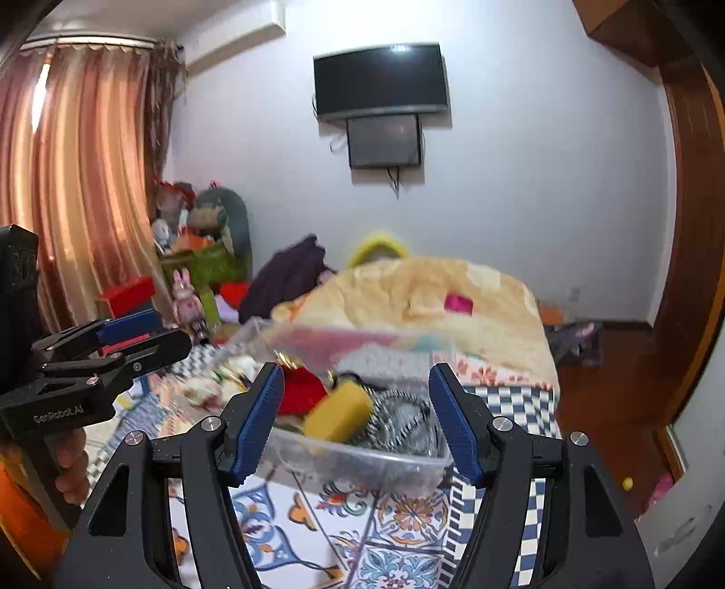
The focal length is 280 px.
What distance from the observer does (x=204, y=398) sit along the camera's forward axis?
0.685 ft

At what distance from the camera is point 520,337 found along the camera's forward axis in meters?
0.619

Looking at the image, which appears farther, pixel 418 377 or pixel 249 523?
pixel 418 377

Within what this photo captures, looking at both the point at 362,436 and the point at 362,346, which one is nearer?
the point at 362,436

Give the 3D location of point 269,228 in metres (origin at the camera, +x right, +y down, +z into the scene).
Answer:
(-0.565, -0.483, 1.772)

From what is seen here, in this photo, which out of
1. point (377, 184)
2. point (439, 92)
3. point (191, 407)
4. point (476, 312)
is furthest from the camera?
point (377, 184)

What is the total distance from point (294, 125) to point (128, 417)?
1.699 metres

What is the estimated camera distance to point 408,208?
150.2cm

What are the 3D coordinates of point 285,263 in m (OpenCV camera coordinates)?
(-0.259, -0.141, 1.028)

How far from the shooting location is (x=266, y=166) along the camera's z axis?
1598 mm

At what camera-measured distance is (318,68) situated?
3.906 feet

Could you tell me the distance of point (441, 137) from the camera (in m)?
1.280

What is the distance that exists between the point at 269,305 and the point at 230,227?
103.2cm

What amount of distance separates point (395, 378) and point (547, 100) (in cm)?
172.8

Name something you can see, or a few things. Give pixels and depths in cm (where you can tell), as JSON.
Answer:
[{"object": "black-and-white cord", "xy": [399, 422]}, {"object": "TV", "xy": [381, 82], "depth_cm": 116.0}]

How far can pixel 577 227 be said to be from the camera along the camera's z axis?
1.233 metres

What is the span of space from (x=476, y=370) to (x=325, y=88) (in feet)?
5.243

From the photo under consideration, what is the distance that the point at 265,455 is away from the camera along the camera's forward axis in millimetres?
232
